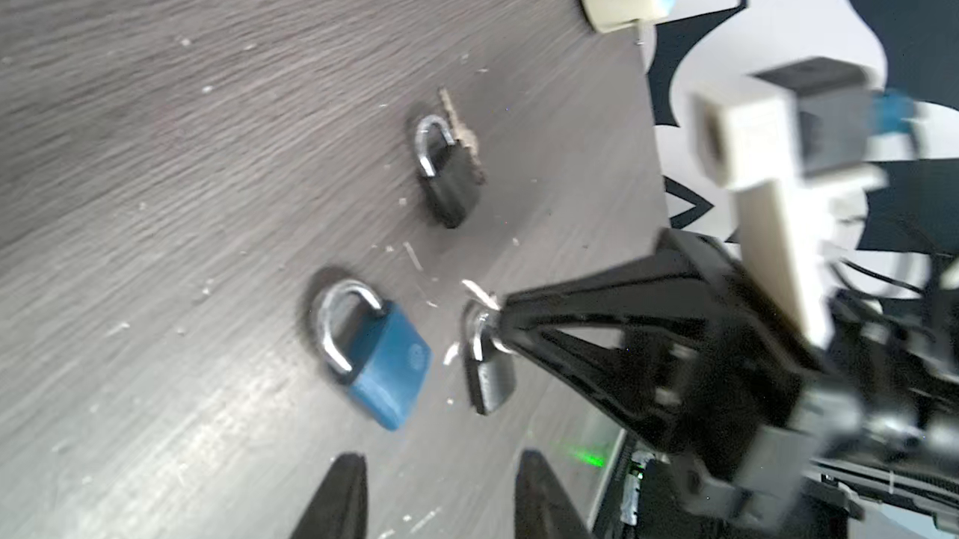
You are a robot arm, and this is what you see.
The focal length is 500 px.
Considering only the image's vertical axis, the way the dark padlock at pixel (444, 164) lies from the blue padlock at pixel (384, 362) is up.
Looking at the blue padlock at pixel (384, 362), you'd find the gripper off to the right in this shot.
